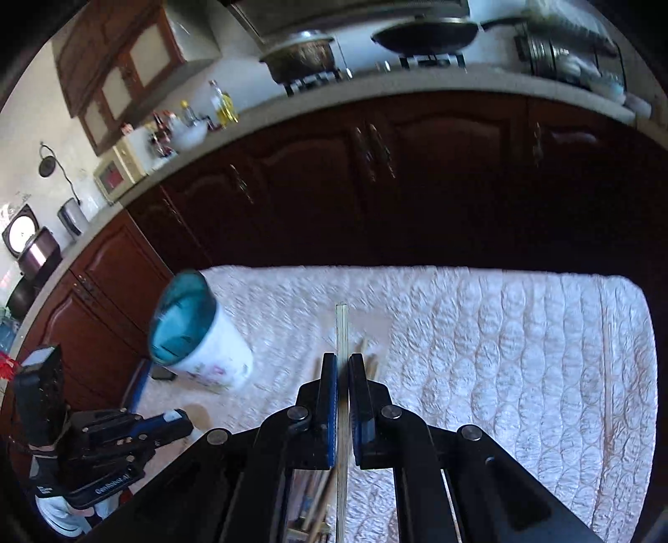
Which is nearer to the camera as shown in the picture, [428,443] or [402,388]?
[428,443]

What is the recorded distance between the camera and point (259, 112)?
50.1 centimetres

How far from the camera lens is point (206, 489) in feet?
0.158

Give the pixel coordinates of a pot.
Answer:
[301,54]

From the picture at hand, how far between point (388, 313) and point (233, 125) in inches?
24.67

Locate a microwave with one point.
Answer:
(119, 171)

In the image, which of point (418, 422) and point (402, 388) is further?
point (402, 388)

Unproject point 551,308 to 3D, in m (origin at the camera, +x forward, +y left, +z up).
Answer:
(0.219, -0.246, -0.014)

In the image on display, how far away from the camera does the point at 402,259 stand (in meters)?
0.790

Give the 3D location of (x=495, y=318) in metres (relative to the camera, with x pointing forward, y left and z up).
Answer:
(0.248, -0.178, -0.024)

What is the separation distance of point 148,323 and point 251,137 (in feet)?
3.518

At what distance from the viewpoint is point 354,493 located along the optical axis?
0.200 metres

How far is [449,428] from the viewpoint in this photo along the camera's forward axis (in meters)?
0.218

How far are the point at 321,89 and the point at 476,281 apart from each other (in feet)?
1.695

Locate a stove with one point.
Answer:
(430, 60)

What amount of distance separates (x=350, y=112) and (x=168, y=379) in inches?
26.22

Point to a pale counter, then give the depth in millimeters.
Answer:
[417, 90], 392 millimeters

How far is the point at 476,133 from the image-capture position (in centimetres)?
43.6

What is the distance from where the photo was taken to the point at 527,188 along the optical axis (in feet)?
1.580

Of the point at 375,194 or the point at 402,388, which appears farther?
the point at 375,194

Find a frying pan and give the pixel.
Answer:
(425, 35)

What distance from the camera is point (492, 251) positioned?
0.663 metres
